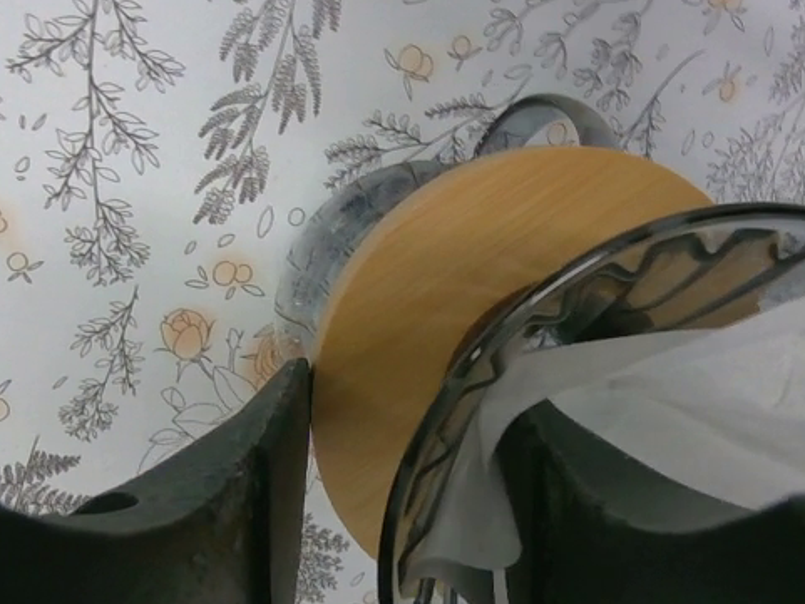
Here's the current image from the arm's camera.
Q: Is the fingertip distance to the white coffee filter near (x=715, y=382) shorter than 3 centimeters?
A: No.
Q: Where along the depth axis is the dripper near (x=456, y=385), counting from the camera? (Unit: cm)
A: About 11.9 centimeters.
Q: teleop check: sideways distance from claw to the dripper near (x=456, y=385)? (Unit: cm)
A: 1.0 centimeters right.
